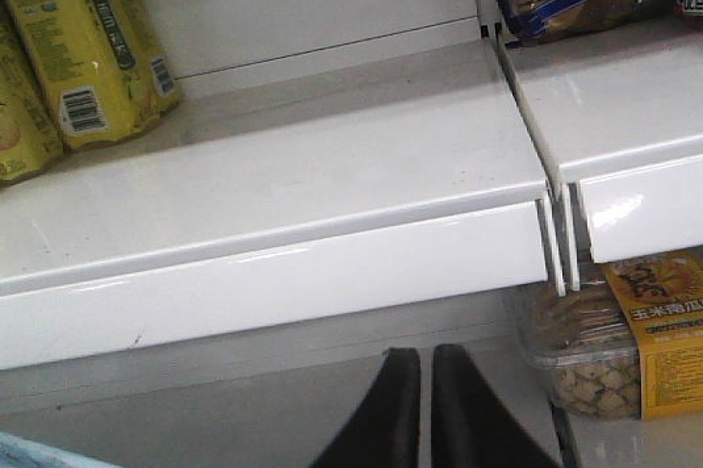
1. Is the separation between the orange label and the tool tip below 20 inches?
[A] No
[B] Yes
B
